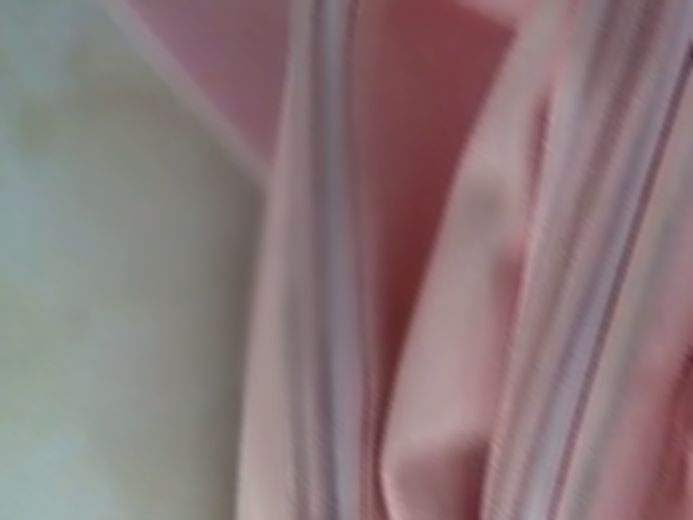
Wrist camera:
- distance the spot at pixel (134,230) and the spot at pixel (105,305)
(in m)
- approximately 0.013 m
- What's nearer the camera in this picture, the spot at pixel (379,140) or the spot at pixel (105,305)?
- the spot at pixel (379,140)
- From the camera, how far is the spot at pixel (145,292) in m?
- approximately 0.178 m
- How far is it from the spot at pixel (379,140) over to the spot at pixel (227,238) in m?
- approximately 0.044 m
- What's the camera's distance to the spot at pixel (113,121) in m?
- approximately 0.170 m
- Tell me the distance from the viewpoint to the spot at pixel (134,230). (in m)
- approximately 0.175 m
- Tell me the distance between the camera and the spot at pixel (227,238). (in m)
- approximately 0.185 m
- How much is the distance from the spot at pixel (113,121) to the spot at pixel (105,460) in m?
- approximately 0.056 m
